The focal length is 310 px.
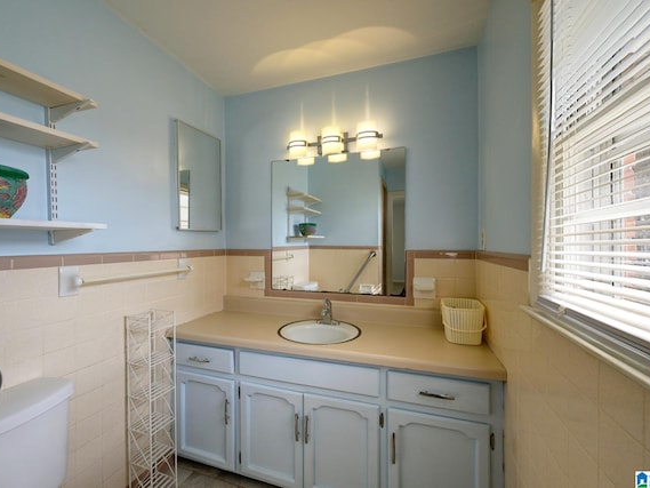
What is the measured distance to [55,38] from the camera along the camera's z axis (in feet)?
3.94

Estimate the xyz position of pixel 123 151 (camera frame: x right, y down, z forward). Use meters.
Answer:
(-1.00, -0.46, 1.47)

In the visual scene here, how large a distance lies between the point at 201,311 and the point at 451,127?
6.23 feet

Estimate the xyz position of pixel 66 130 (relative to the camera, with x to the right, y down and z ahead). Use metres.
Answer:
(-1.06, -0.47, 1.22)

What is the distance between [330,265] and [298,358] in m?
0.70

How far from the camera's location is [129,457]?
148 cm

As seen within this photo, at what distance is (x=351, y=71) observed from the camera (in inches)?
76.1

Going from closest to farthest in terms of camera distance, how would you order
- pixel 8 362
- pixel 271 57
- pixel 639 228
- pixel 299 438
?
pixel 639 228
pixel 8 362
pixel 299 438
pixel 271 57

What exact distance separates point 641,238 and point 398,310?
128 centimetres

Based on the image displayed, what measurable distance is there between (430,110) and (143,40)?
162 centimetres

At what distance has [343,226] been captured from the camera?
200cm

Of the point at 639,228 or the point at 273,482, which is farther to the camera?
the point at 273,482

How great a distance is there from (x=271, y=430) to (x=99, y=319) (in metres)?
0.97

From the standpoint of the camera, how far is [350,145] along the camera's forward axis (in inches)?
77.6

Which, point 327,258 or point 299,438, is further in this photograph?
point 327,258

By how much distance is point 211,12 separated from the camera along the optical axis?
1.44 metres

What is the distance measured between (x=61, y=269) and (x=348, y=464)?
4.95ft

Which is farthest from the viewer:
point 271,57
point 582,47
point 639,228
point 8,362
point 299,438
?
point 271,57

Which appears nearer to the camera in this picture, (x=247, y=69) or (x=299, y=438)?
(x=299, y=438)

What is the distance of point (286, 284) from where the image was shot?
2100mm

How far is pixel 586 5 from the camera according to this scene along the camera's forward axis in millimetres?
737

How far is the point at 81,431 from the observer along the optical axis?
4.19 ft

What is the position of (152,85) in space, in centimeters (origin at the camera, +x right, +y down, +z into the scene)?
(-95, -87, 164)
